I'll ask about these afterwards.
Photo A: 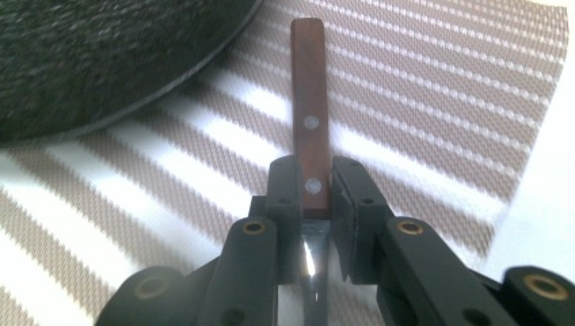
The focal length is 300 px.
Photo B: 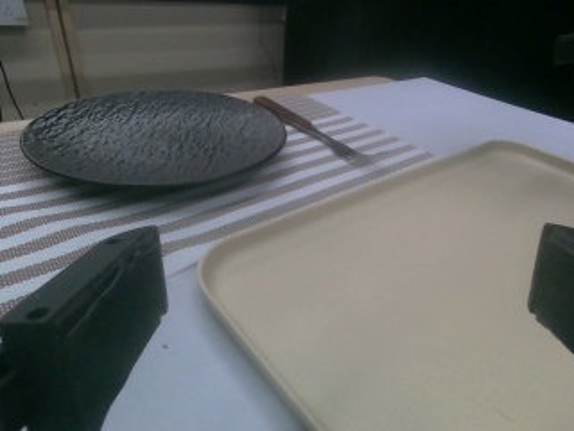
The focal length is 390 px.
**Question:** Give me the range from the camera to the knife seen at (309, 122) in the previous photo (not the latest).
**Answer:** 10.3 cm

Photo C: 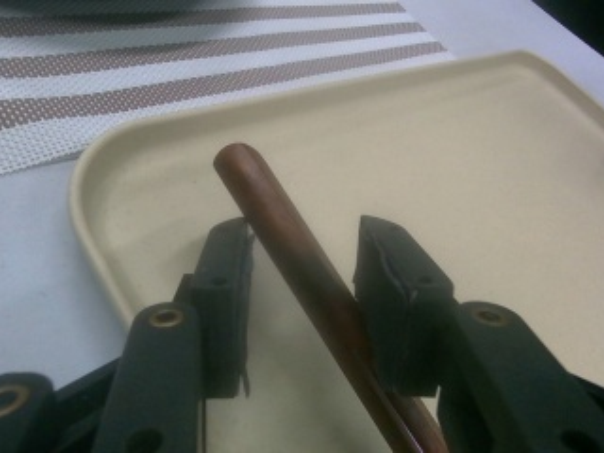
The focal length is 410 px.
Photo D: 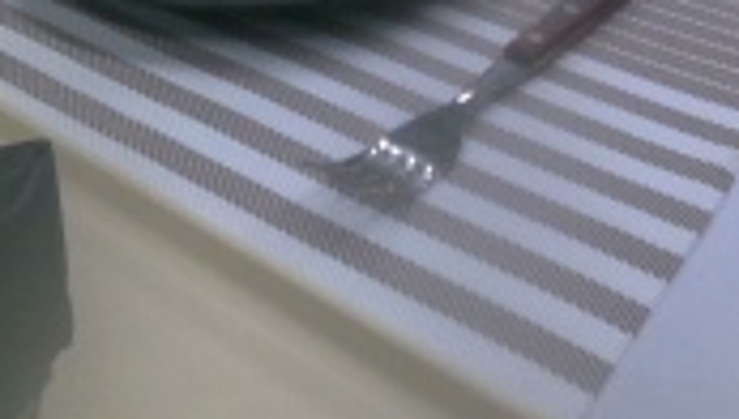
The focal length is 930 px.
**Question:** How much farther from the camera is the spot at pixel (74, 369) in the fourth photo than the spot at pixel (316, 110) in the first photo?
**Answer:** 10.9 cm

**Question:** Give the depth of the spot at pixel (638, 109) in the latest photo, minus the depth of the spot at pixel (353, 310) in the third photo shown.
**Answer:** 21.3 cm

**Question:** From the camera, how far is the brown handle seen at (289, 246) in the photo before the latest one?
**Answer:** 8.9 cm

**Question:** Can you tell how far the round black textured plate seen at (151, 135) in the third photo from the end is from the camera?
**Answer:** 36.2 cm

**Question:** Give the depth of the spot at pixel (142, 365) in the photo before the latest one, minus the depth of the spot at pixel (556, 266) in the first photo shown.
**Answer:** -3.9 cm

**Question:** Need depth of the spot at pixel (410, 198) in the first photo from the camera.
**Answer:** 10.9 cm

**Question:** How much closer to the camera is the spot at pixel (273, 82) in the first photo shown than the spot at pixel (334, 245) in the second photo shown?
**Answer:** 11.2 cm

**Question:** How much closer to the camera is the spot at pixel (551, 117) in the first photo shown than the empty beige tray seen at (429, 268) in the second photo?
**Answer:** 12.0 cm

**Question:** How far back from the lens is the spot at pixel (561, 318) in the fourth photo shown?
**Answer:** 23.4 cm

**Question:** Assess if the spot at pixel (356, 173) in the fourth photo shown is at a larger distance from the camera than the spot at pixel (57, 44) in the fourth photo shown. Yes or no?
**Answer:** no

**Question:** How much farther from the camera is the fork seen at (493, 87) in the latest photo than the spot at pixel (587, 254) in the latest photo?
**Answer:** 5.9 cm

